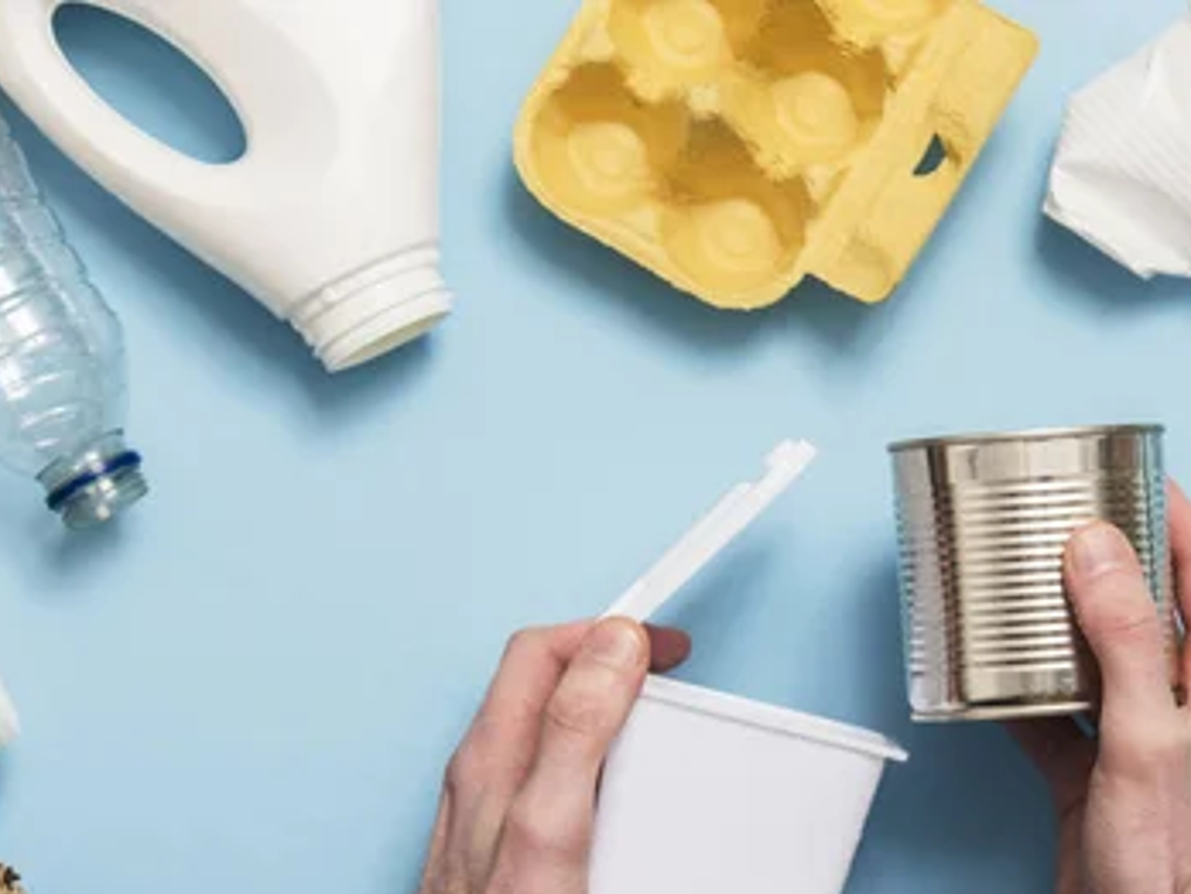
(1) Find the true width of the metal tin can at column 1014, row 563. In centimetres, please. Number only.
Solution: 8.3
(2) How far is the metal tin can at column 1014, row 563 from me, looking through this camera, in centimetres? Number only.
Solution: 87.5
